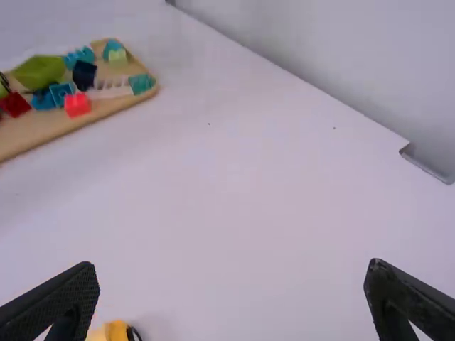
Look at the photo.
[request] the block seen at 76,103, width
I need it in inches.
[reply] 1.4 inches
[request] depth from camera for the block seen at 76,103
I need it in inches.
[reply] 17.0 inches
